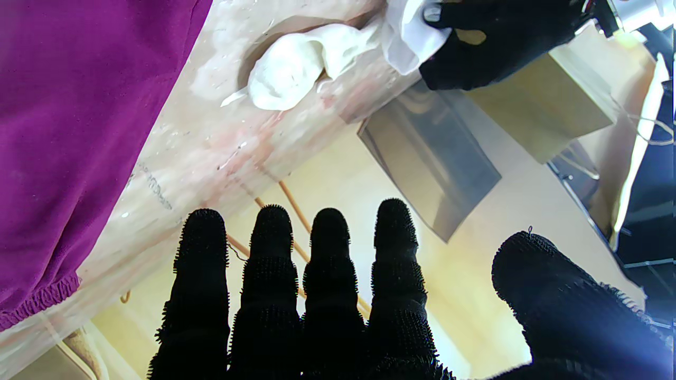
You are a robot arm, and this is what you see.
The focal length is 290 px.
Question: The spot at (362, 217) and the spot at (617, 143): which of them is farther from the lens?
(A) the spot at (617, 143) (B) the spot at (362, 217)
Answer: (A) the spot at (617, 143)

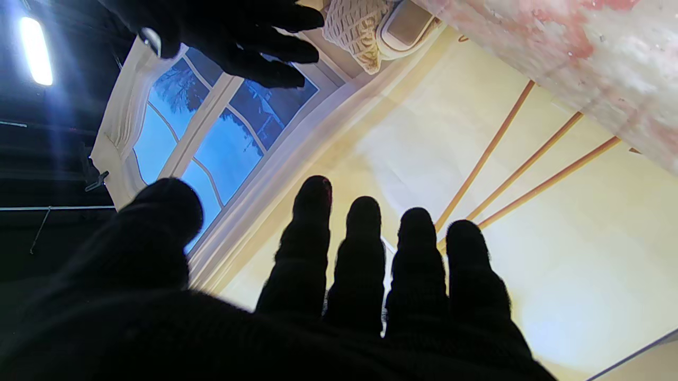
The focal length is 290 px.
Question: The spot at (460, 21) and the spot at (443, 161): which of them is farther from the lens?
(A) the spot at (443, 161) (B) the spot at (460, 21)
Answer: (A) the spot at (443, 161)

